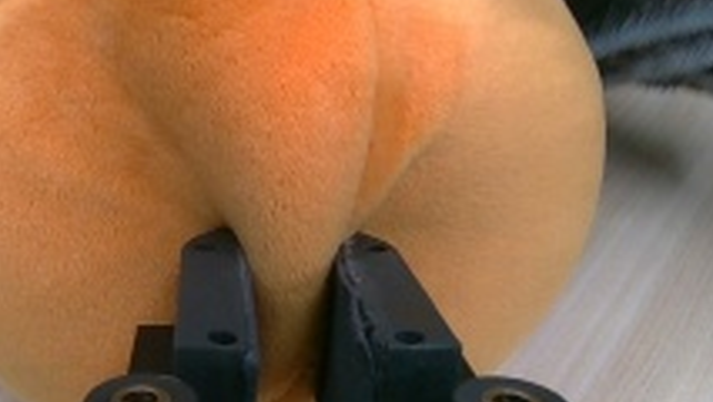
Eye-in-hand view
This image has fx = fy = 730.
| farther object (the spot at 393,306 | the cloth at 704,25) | the cloth at 704,25 |
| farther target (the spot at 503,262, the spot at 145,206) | the spot at 503,262 |
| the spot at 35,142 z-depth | 0.090 meters |
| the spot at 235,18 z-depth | 0.086 meters |
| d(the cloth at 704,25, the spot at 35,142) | 0.190 meters |
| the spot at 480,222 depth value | 0.112 meters |
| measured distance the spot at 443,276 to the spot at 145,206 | 0.048 meters |
